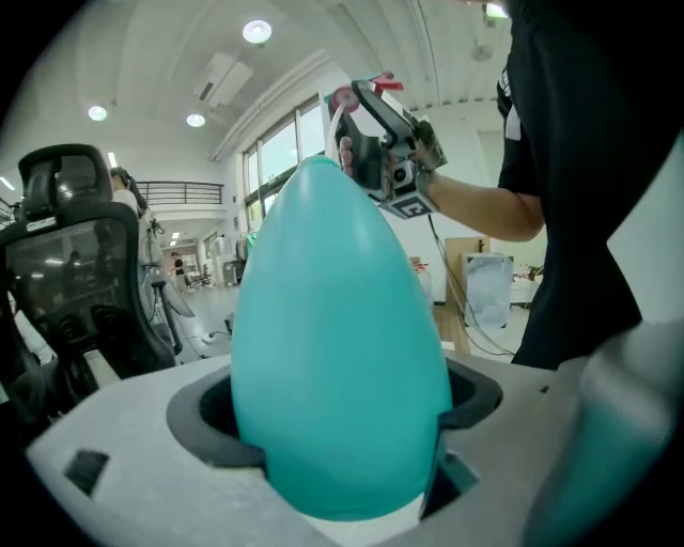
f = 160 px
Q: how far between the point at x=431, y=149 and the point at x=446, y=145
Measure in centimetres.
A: About 267.3 centimetres apart.
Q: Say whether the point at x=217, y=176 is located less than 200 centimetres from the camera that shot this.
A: no
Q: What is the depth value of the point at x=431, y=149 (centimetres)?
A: I'd estimate 16.1 centimetres.
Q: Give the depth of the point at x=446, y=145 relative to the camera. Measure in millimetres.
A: Estimated at 1720 millimetres.
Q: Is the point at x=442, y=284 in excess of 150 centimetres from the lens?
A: yes
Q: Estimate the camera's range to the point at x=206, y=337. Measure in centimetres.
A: It's roughly 137.4 centimetres from the lens.
